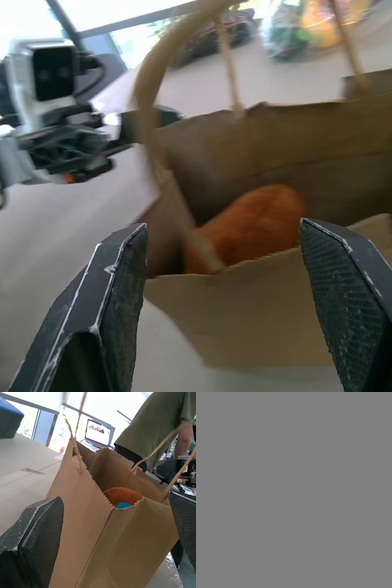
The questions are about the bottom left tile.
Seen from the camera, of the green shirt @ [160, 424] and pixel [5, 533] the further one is the green shirt @ [160, 424].
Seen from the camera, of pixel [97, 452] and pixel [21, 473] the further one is pixel [21, 473].
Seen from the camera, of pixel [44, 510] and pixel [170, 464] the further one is pixel [170, 464].
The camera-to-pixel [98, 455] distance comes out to 0.314 m.
